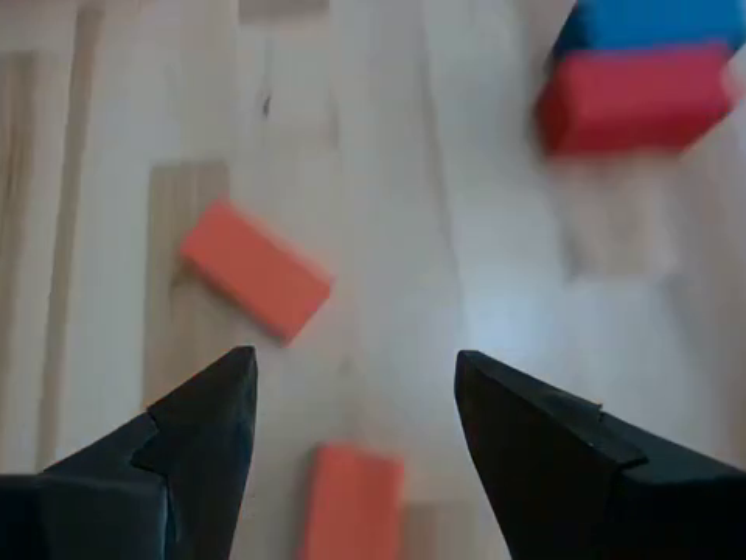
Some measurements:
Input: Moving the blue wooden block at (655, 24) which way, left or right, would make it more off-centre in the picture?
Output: Right.
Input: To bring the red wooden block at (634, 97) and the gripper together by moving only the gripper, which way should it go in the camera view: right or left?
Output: Right.
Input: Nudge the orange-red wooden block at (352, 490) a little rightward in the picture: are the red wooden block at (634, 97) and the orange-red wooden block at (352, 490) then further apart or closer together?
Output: Closer together.
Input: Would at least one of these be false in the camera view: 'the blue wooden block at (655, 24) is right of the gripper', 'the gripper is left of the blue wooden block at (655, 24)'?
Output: No.
